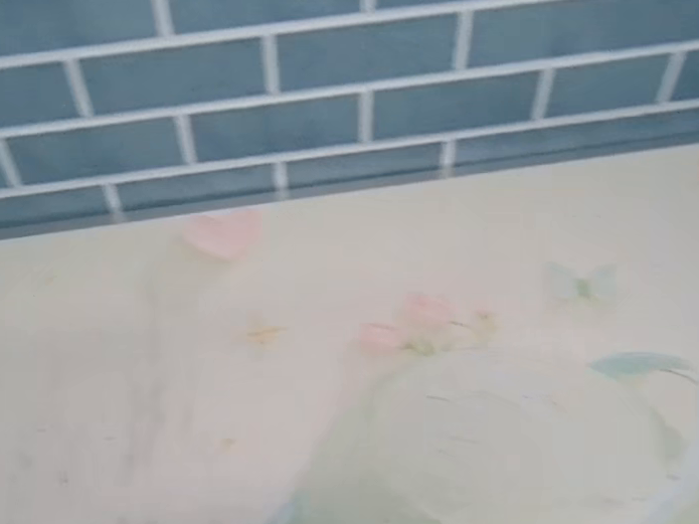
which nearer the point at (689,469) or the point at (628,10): The point at (689,469).
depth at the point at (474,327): 40.0 cm.
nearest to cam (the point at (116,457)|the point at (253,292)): The point at (116,457).
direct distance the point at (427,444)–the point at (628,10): 31.5 cm.
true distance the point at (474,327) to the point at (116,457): 21.2 cm.
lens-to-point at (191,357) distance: 38.7 cm.
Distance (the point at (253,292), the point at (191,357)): 6.0 cm.
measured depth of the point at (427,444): 34.0 cm.
